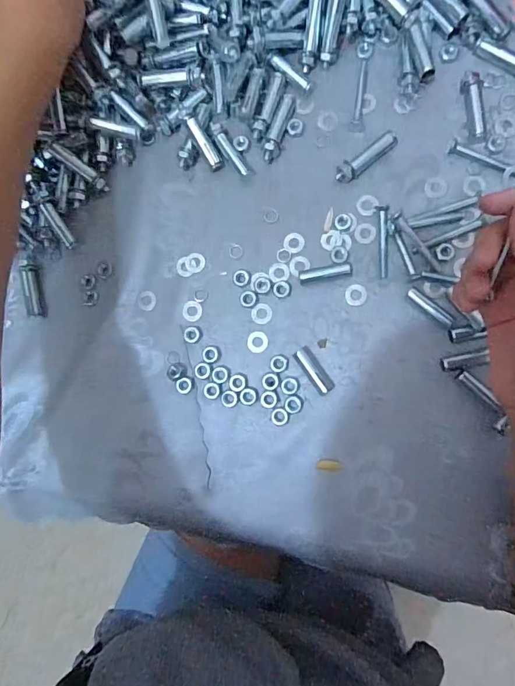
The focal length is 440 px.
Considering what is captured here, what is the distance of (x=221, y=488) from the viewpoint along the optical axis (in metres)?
0.335

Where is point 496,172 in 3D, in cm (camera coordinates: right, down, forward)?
(17.9, -12.8, 32.8)

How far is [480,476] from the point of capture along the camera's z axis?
0.305 m

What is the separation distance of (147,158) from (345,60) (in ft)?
0.588

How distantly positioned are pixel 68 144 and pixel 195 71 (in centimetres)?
12.0

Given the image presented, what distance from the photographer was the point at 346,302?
33.9 cm

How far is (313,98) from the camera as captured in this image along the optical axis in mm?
355

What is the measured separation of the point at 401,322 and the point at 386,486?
0.395 feet

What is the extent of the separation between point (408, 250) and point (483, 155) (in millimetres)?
92

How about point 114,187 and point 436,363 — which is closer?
point 436,363

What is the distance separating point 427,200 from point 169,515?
31.7 centimetres

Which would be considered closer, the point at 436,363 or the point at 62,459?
the point at 436,363

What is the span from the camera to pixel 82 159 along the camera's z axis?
0.363 meters

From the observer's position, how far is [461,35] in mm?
337

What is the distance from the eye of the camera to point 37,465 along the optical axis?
356mm

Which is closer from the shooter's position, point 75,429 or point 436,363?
point 436,363

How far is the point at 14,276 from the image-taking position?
0.375 m

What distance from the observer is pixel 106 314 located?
0.362 meters

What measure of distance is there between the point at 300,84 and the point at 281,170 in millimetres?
71

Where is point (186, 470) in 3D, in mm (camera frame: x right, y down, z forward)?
(-55, 99, 339)

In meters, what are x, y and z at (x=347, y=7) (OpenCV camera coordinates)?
(0.069, -0.257, 0.336)
